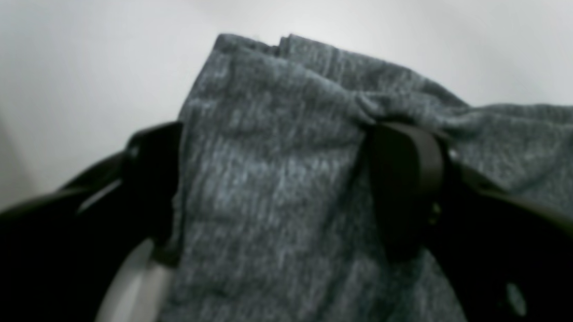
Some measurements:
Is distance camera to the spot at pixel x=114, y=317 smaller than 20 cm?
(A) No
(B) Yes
(B)
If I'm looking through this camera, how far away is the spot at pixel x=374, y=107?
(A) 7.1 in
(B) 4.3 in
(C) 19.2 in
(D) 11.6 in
(B)
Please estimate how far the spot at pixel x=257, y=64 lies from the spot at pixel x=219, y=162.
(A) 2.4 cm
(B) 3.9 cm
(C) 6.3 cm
(B)
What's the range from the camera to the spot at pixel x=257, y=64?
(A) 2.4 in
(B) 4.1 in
(B)
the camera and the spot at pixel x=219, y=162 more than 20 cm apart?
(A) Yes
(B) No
(B)
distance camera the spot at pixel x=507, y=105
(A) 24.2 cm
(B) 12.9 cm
(B)
